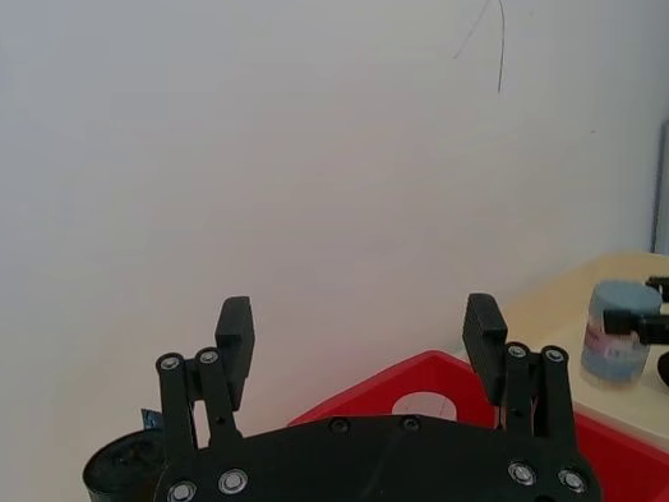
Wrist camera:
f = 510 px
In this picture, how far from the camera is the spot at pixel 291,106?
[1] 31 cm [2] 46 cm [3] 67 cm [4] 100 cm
[2]
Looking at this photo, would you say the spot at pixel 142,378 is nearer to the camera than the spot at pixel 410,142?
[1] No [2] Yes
[2]
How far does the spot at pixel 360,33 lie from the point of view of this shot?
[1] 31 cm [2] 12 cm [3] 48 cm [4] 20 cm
[3]
